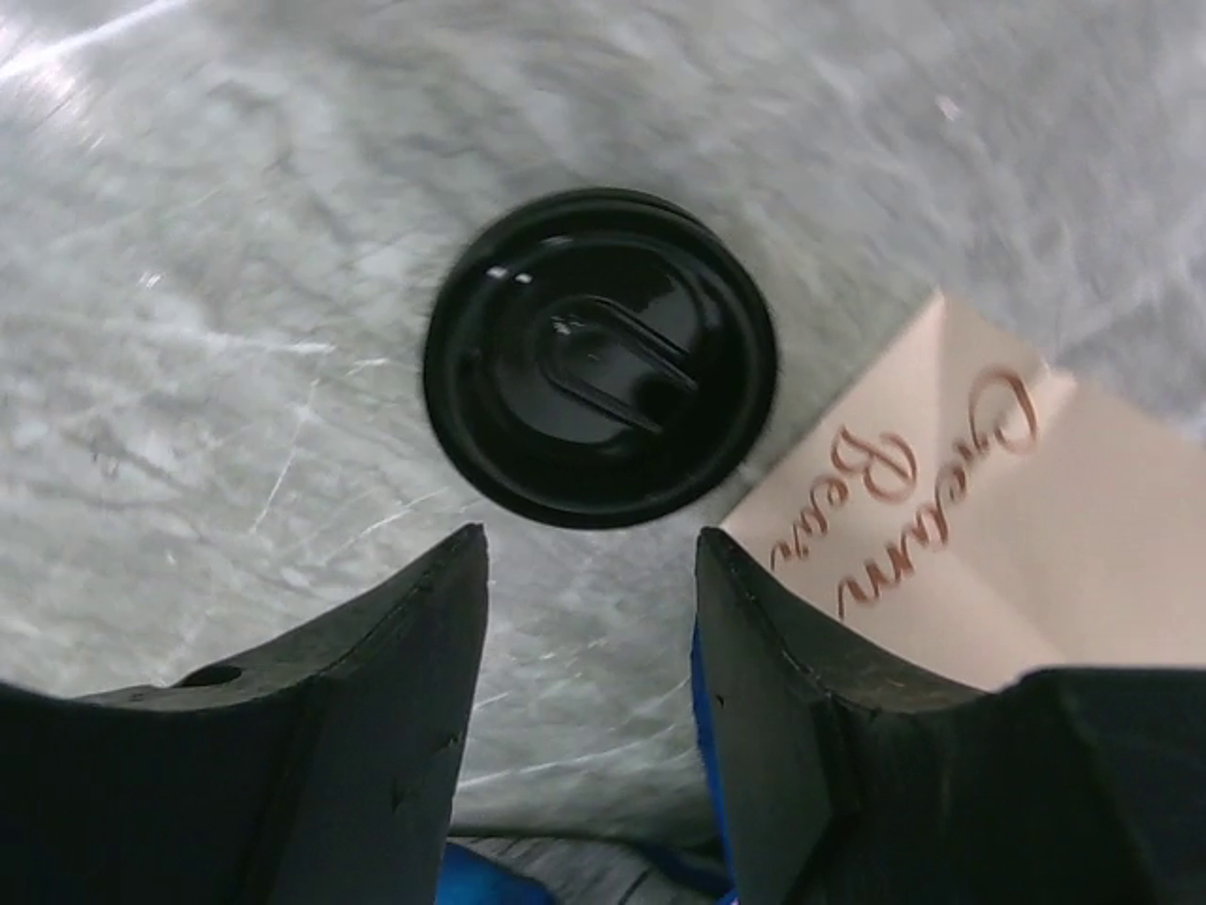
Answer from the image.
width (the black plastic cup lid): 0.089 m.
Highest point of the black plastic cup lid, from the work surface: 0.041 m.
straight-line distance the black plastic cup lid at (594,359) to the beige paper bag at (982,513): 0.113 m.
